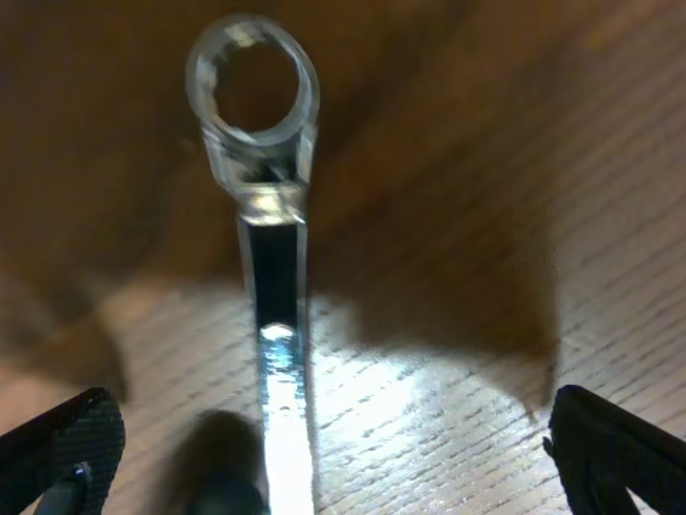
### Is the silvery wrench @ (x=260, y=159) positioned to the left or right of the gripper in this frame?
left

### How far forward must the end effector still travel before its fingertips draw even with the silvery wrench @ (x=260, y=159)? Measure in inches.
0.2 inches

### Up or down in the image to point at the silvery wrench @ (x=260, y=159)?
up

